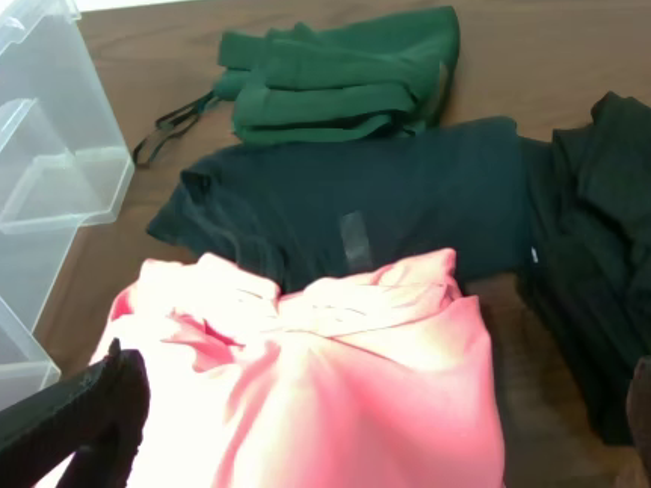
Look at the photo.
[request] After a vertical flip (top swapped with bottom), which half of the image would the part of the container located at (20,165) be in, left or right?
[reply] Left
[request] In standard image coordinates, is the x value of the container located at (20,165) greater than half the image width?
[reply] No
